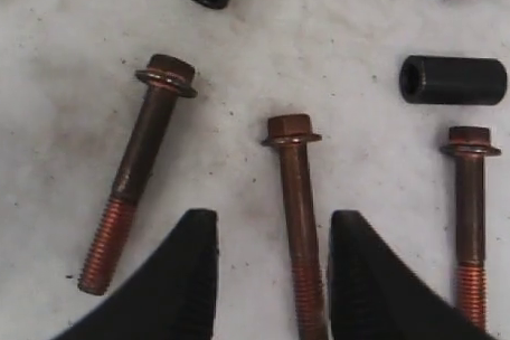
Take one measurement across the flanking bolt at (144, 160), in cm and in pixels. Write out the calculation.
Actual size: about 6.9 cm
Opposite edges: (111, 280), (173, 57)
Apparent size = sqrt((173 - 111)^2 + (280 - 57)^2) = 231 px
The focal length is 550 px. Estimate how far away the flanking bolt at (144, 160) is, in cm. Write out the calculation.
Depth = focal length * actual size / apparent size = 550 * 6.9 / 231 = 16.4 cm
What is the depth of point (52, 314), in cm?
16.1
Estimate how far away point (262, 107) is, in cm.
19.1
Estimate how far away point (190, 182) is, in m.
0.179
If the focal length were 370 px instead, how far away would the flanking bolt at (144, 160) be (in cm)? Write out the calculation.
Depth = focal length * actual size / apparent size = 370 * 6.9 / 231 = 11.1 cm
